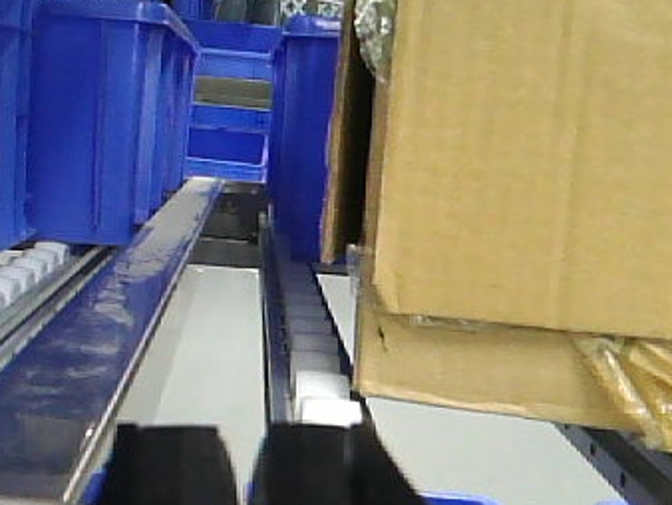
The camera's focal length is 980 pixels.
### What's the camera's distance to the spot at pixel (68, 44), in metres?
Its depth is about 0.639m.

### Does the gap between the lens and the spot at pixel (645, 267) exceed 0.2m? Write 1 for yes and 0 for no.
1

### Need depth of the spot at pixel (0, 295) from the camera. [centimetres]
That's 50.3cm.

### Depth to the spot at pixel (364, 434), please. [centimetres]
Roughly 11.0cm.

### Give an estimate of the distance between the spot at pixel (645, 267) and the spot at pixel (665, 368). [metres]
It's about 0.036m.

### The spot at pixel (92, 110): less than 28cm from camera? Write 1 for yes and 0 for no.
0

